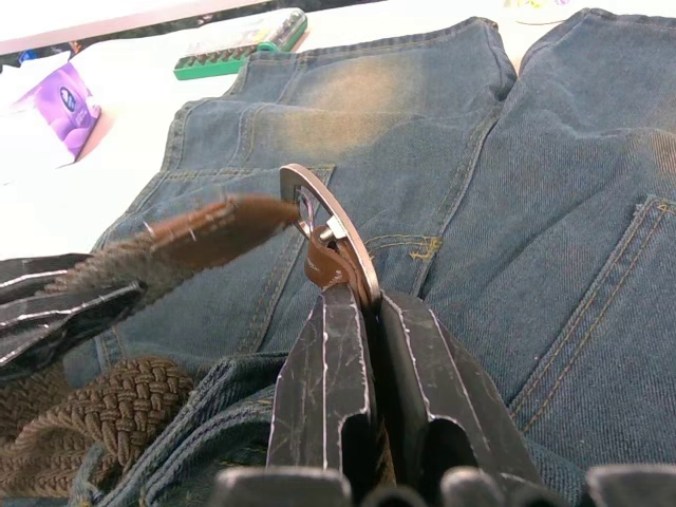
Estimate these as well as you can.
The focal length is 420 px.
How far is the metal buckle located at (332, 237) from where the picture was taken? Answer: Approximately 107 millimeters
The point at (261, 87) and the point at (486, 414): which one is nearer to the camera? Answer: The point at (486, 414)
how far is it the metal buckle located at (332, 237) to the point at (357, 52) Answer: Approximately 342 millimeters
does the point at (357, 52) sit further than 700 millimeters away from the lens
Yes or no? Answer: No
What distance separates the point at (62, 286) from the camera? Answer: Approximately 129 millimeters
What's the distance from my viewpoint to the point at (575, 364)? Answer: Approximately 163 millimeters
